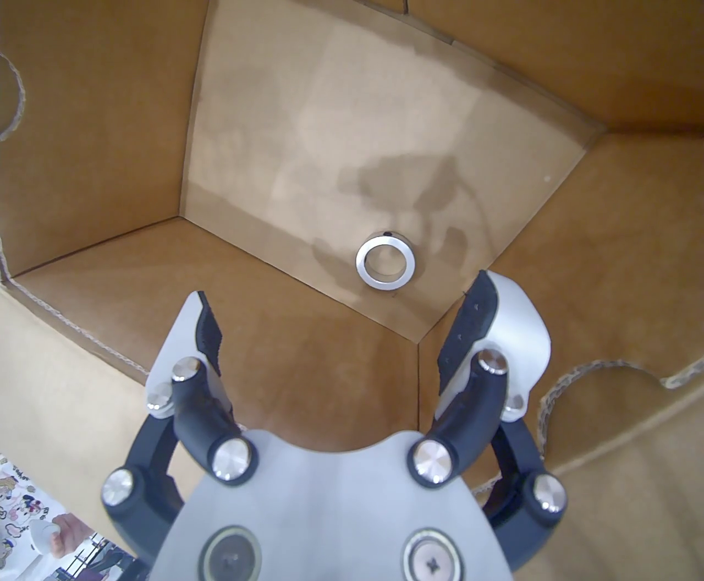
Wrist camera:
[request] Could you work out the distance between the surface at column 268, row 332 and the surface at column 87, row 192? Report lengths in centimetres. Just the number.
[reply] 16.3
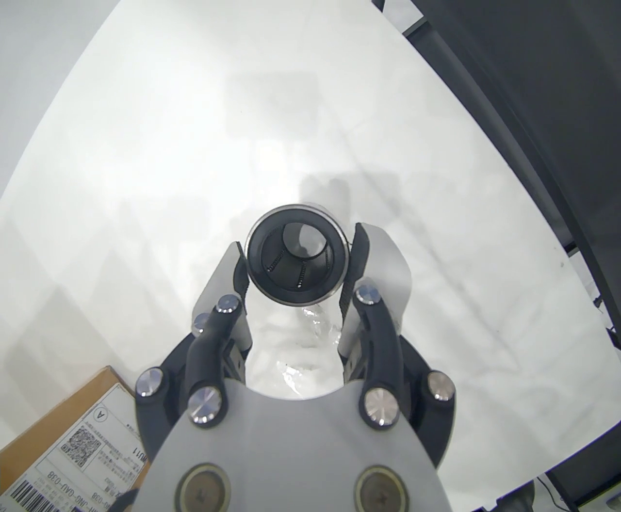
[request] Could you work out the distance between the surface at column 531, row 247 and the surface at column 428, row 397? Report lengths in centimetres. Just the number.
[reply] 16.8
